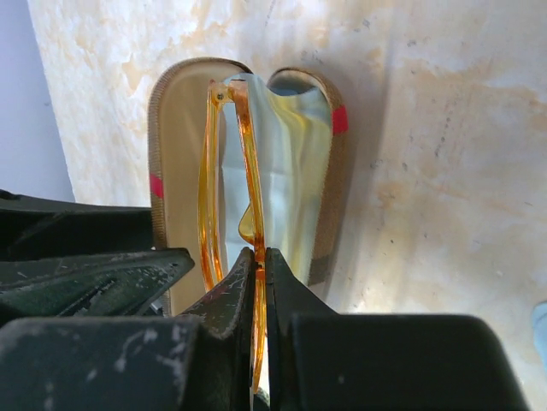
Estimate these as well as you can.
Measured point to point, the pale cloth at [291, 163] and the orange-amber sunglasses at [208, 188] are 4 cm apart.
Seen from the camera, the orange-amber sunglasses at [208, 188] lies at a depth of 15 cm.
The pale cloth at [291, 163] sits 15 cm from the camera.
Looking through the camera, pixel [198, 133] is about 15 cm away.
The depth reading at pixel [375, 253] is 16 cm.
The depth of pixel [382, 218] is 16 cm.
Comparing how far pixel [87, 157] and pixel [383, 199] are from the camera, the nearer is pixel [383, 199].
